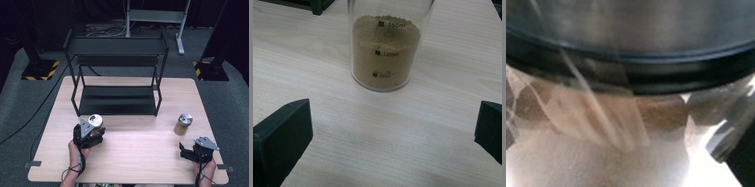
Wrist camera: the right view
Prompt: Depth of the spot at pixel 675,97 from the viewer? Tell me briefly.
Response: Close to 5.8 centimeters.

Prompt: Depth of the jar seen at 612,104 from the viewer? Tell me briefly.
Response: Close to 5.6 centimeters.

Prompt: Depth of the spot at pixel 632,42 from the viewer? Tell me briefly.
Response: Close to 5.0 centimeters.

